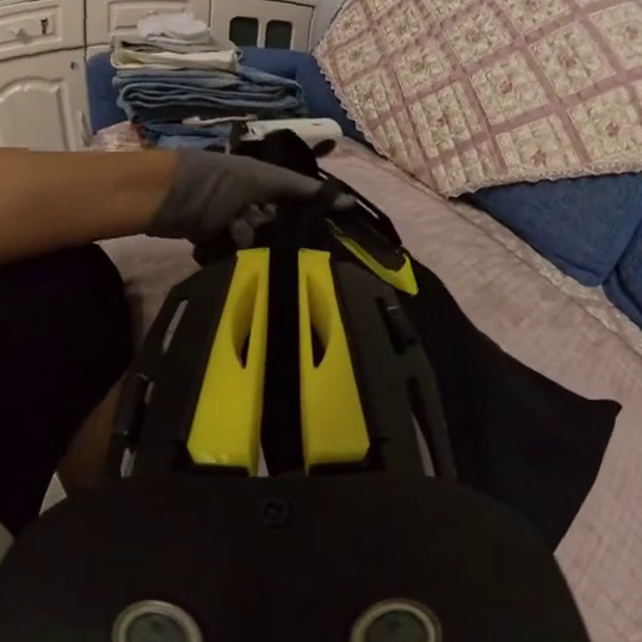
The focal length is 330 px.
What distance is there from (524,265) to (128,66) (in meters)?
0.85

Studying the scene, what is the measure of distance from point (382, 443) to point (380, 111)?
856 mm

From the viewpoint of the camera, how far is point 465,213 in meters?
0.64

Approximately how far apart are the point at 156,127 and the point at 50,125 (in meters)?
0.92

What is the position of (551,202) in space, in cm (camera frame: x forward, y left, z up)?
(52.6, -44.2, 20.0)

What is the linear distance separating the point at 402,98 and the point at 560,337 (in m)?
0.62

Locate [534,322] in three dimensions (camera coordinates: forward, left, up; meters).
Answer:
(0.442, -0.310, -0.015)

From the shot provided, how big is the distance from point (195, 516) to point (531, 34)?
2.854 feet

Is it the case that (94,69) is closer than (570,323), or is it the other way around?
(570,323)

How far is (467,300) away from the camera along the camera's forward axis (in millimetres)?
451

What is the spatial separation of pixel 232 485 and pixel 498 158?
0.71m

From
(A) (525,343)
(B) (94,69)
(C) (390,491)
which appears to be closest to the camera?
(C) (390,491)

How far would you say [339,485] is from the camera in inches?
2.20

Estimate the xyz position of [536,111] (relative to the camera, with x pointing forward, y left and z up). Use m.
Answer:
(0.494, -0.433, 0.377)

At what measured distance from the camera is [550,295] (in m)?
0.50

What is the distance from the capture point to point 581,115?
17.43 inches

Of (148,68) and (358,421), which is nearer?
(358,421)

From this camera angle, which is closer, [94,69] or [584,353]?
[584,353]

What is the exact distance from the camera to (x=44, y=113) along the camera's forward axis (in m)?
0.87

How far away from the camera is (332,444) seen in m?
0.07

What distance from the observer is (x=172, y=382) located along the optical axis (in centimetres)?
7.3

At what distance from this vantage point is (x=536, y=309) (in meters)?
0.46

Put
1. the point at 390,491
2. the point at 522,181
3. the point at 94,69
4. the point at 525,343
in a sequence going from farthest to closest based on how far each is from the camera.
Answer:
the point at 94,69 > the point at 522,181 > the point at 525,343 > the point at 390,491
